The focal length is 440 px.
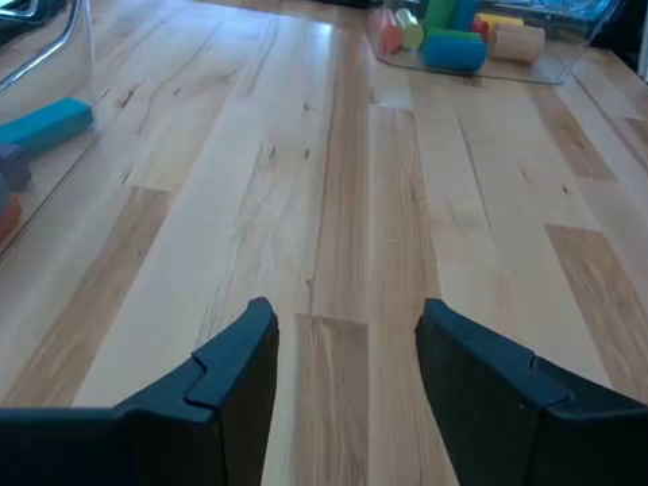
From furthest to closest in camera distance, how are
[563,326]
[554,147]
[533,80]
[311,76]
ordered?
[533,80] → [311,76] → [554,147] → [563,326]

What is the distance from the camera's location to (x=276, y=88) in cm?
39.7

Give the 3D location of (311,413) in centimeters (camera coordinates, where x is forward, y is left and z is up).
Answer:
(19.7, 0.6, -7.7)

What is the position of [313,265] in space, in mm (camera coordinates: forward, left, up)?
(258, 6, -13)

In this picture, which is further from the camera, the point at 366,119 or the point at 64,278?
the point at 366,119

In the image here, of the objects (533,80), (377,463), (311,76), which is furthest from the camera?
(533,80)

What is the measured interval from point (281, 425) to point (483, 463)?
0.434 feet

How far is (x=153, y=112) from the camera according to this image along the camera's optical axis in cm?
34.3

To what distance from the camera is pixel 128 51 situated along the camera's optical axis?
405mm

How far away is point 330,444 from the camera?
18.8 centimetres

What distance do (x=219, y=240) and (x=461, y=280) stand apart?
14.8cm

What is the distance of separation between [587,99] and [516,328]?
1.156ft

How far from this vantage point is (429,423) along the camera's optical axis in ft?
0.664

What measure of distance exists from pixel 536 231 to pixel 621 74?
370 mm

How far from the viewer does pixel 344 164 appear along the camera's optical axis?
1.093 feet

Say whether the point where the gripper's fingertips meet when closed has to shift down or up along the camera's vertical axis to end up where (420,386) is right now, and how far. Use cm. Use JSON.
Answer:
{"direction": "down", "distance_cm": 5.0}

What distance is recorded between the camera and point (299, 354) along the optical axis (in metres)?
0.216

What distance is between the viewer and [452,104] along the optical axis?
0.425 metres

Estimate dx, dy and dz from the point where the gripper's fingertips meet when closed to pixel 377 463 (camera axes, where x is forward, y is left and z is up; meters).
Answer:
(0.077, -0.017, -0.074)

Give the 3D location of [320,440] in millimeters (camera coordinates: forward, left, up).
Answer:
(189, 2, -86)

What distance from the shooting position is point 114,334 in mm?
208

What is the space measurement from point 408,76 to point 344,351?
333mm

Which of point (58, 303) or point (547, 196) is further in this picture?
point (547, 196)

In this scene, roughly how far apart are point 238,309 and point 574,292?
20.6 cm

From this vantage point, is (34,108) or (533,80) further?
(533,80)

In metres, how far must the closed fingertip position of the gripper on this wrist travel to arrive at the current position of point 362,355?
0.118

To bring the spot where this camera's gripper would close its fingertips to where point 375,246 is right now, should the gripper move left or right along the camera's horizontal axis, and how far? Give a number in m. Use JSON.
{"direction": "right", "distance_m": 0.027}
